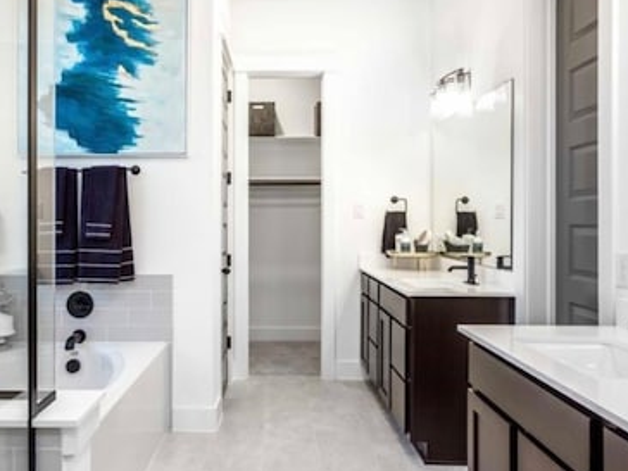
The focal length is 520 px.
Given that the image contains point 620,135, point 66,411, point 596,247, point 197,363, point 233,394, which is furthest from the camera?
point 233,394

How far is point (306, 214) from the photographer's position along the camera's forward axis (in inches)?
178

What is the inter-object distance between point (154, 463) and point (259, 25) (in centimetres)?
269

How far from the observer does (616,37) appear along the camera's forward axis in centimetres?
169

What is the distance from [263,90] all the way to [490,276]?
8.54 feet

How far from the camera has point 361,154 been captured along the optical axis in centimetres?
349

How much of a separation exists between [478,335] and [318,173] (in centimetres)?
307

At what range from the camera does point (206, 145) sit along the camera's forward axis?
2496 millimetres

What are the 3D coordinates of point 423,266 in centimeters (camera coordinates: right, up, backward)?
(68, -20, -339)

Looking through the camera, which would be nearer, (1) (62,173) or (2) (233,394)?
(1) (62,173)

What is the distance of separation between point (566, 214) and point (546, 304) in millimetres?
389

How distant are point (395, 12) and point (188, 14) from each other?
62.6 inches

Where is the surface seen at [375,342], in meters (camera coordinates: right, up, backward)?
(0.33, -0.60, -2.96)

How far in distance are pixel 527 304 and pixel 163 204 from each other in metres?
1.71

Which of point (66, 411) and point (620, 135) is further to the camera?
point (620, 135)

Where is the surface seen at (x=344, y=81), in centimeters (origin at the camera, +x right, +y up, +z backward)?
(19, 101, -347)

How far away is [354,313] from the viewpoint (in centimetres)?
349

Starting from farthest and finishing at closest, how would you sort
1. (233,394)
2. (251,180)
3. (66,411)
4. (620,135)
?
1. (251,180)
2. (233,394)
3. (620,135)
4. (66,411)

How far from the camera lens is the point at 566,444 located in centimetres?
102

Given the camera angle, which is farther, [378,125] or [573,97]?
[378,125]

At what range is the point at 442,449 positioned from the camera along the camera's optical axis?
2209mm

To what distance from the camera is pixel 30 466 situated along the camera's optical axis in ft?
4.09

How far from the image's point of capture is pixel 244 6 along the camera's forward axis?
11.2ft
